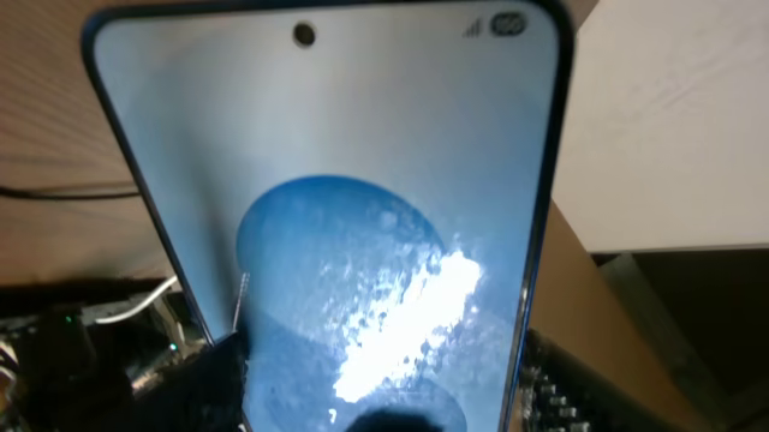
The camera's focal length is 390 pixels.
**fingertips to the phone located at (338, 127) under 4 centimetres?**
No

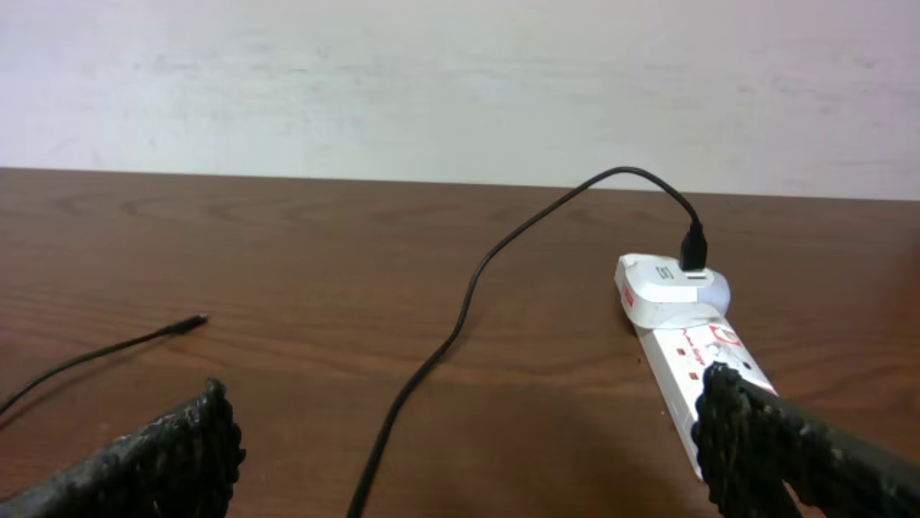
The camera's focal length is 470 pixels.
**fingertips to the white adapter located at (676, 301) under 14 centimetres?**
No

